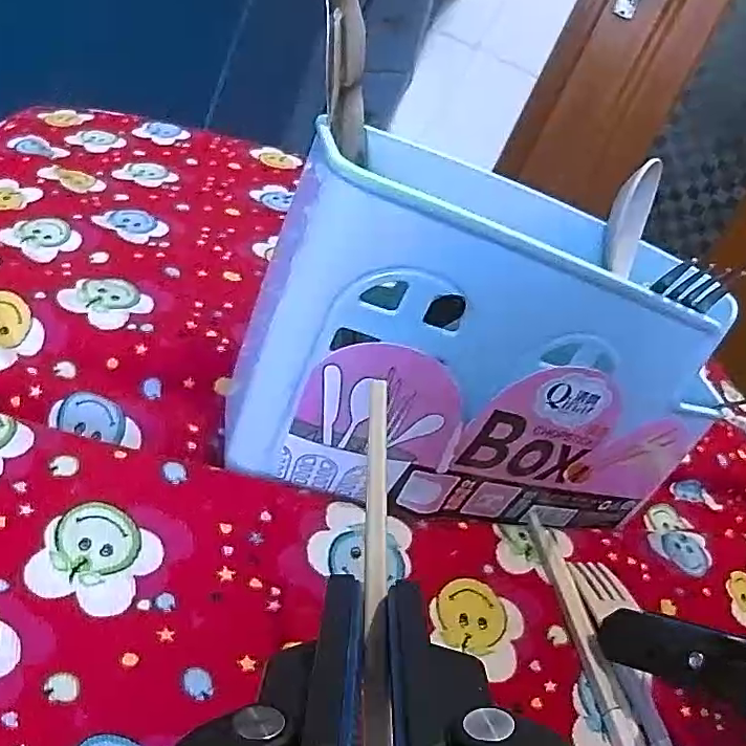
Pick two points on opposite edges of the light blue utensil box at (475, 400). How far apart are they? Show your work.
Actual span ≈ 12.7 cm
Opposite edges: (438, 512), (544, 195)
Span in the image = √((544 - 438)² + (512 - 195)²) = 334 px
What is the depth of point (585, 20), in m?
1.195
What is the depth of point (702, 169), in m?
1.273
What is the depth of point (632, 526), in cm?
31.5
